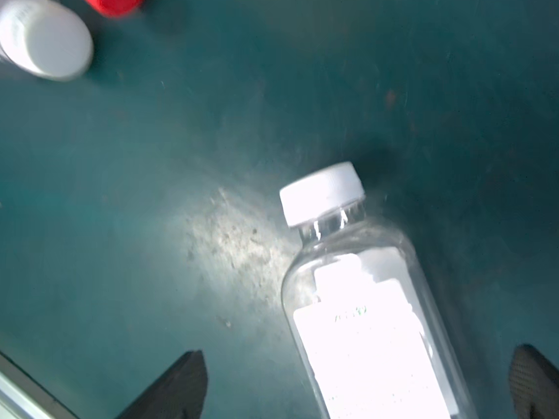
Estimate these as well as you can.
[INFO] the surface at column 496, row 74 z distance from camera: 14cm
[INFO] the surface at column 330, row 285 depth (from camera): 15cm
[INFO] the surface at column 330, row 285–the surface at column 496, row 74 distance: 13cm
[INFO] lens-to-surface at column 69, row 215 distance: 26cm
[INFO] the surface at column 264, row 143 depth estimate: 20cm
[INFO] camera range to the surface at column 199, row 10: 21cm
